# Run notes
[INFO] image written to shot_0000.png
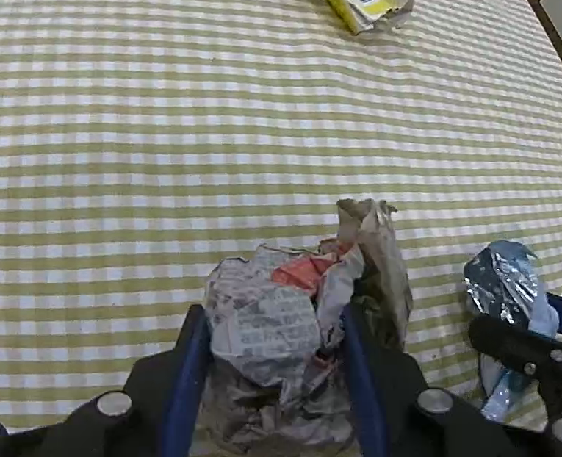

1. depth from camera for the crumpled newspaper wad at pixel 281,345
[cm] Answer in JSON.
{"estimate_cm": 11}
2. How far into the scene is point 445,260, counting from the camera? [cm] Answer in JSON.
{"estimate_cm": 22}
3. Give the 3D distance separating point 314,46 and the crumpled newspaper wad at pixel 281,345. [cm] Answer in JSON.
{"estimate_cm": 19}
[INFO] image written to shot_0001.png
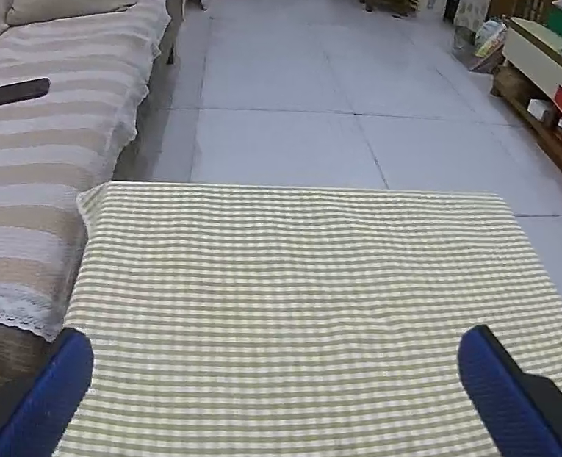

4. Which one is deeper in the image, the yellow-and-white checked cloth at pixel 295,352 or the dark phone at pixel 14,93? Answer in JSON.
{"estimate": "dark phone"}
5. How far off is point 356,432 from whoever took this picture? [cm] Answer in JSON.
{"estimate_cm": 34}
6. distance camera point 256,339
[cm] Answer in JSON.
{"estimate_cm": 40}
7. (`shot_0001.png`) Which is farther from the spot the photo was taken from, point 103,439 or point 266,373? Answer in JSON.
{"estimate": "point 266,373"}
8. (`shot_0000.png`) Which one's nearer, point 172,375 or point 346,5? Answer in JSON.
{"estimate": "point 172,375"}
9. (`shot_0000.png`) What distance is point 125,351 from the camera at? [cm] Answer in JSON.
{"estimate_cm": 16}
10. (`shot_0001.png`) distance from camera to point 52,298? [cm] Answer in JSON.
{"estimate_cm": 49}
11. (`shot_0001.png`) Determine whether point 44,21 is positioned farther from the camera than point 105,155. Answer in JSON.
{"estimate": true}
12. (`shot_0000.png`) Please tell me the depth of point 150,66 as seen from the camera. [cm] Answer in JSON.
{"estimate_cm": 21}
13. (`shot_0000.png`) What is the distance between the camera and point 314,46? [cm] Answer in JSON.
{"estimate_cm": 24}
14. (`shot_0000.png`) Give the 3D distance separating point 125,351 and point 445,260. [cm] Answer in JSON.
{"estimate_cm": 16}
